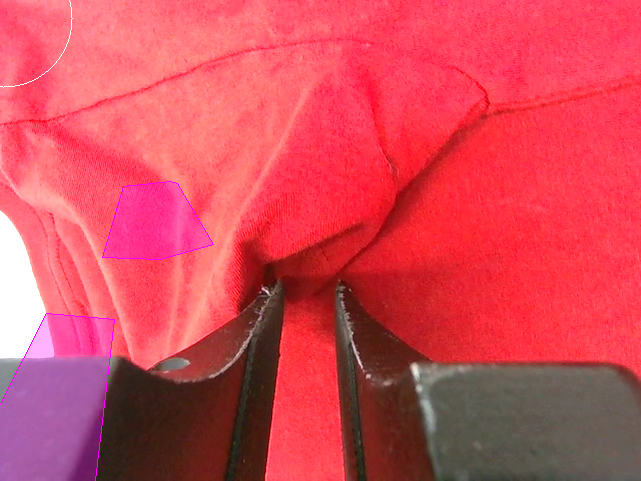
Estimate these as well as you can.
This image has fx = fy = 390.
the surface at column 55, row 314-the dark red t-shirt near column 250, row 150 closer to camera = dark red t-shirt near column 250, row 150
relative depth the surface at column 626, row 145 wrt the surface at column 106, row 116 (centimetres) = -7.7
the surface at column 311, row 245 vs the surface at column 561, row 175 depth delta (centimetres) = 2.1
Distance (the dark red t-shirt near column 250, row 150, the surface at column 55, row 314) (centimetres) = 17.0
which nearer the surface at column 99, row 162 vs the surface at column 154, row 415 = surface at column 154, row 415
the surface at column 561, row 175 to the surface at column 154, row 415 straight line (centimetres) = 11.8
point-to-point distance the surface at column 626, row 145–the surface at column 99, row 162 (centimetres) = 20.7
